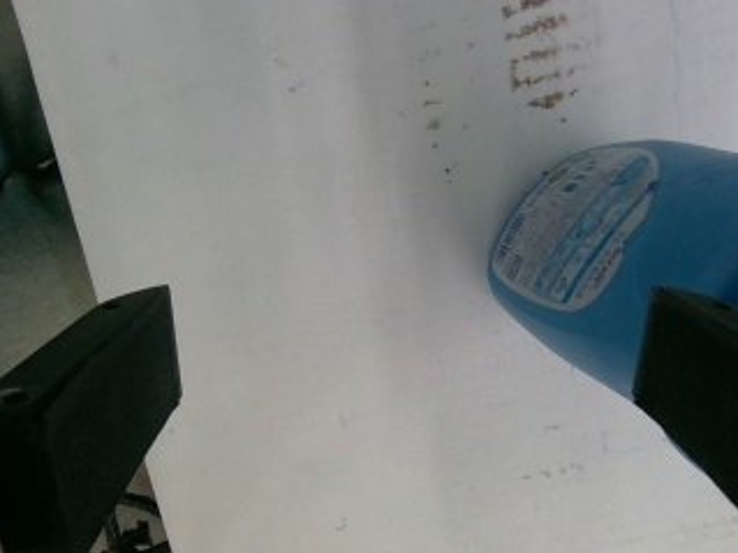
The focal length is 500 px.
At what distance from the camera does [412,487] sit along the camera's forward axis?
27.8 centimetres

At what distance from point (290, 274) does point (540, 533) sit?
0.665 feet

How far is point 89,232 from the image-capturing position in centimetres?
25.0

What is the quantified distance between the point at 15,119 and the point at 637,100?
0.42m

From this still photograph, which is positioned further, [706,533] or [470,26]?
[706,533]

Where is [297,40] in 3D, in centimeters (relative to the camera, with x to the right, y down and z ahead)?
(-3.4, -11.1, 23.4)

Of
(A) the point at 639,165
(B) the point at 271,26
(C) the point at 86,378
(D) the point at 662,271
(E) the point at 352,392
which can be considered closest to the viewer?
(C) the point at 86,378

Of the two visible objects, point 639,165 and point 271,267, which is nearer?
point 639,165

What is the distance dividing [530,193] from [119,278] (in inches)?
8.25

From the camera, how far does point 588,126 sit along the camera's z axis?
0.796 feet

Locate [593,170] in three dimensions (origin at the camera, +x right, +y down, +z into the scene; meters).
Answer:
(0.086, -0.041, 0.194)

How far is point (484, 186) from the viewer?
248 mm

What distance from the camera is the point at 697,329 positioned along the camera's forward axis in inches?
3.18

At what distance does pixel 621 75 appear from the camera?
23.8 centimetres

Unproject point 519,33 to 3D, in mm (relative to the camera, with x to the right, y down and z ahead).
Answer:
(70, -113, 234)

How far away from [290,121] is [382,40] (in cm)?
5.7

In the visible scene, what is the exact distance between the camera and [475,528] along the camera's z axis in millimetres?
284

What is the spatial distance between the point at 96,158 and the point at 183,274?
0.07 meters

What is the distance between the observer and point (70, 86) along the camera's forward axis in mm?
237

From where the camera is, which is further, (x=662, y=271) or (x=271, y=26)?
(x=271, y=26)

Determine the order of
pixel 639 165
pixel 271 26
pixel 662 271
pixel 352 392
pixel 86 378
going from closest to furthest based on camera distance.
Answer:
pixel 86 378
pixel 662 271
pixel 639 165
pixel 271 26
pixel 352 392

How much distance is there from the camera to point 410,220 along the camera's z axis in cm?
25.1
